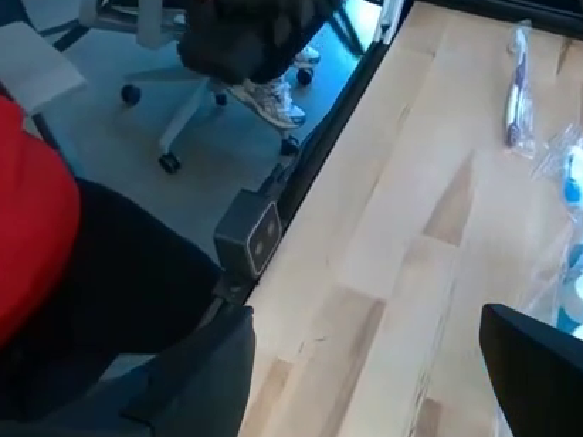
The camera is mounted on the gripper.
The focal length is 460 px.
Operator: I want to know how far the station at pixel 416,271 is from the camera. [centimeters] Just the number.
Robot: 35.6
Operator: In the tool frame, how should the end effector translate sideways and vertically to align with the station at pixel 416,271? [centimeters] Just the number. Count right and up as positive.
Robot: 5.4, -9.0
